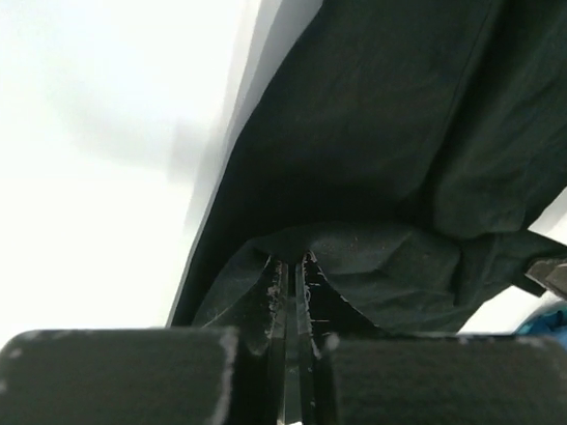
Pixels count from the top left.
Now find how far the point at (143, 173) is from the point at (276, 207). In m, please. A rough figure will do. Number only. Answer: 0.06
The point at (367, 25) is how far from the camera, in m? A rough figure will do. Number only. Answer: 0.13
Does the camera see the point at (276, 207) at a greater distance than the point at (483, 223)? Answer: Nope
